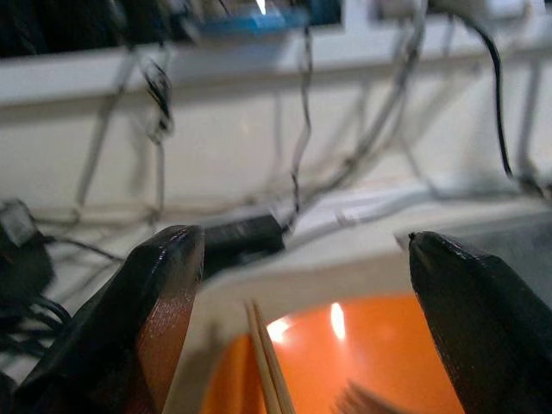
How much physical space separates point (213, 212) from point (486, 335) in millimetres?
383

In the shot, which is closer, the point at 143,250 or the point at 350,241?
the point at 143,250

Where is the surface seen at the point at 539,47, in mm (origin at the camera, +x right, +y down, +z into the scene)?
(304, -187, 400)

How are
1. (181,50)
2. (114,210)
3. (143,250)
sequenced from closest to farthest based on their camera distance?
(143,250) → (181,50) → (114,210)

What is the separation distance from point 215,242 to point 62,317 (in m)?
0.166

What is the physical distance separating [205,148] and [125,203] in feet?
0.383

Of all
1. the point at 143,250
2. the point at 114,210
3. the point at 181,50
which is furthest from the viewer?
the point at 114,210

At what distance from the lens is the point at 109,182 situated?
395 millimetres

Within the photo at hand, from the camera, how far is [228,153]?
1.314ft

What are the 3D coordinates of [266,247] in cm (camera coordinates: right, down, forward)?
(-1.4, 4.7, 41.3)

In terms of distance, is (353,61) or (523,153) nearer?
(353,61)

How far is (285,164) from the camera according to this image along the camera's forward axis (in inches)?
16.39

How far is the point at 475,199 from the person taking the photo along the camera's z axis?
1.542ft

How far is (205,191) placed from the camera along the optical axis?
0.416 metres

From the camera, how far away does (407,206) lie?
464 millimetres

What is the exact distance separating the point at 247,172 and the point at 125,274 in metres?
0.350

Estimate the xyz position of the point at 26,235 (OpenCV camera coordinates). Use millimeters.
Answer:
(-285, 30, 391)

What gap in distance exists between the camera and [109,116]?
36.2 cm

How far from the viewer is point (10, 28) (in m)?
0.363

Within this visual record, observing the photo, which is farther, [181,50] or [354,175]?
[354,175]

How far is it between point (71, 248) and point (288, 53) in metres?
0.337

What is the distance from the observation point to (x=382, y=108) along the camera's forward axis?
404 millimetres

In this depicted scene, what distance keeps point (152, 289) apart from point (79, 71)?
358 mm
